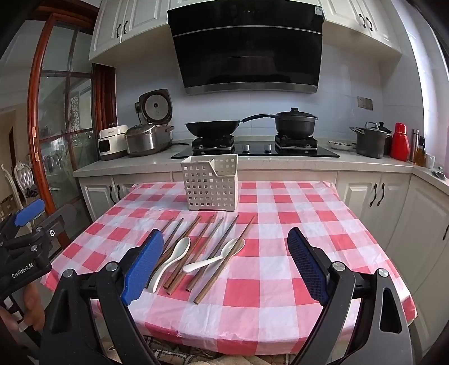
Query: Of the white perforated utensil basket and the small white appliance, which lies nearer to the camera?
Result: white perforated utensil basket
Query: How wide should I open the fingers to get around the white perforated utensil basket (inches)?
Result: 5.8
